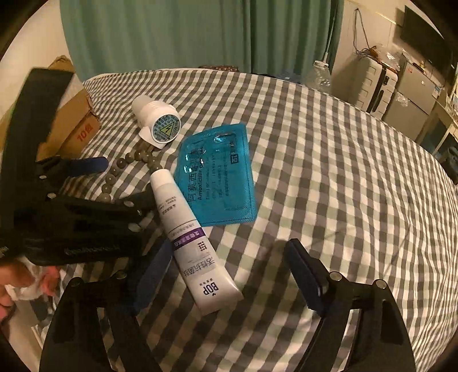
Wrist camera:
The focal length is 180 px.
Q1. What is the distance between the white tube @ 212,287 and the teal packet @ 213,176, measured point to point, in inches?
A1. The direct distance between the white tube @ 212,287 and the teal packet @ 213,176 works out to 3.2 in.

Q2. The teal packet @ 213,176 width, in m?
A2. Side to side, the width of the teal packet @ 213,176 is about 0.061 m.

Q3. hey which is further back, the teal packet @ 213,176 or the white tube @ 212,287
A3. Given the teal packet @ 213,176 and the white tube @ 212,287, the farther one from the lens is the teal packet.

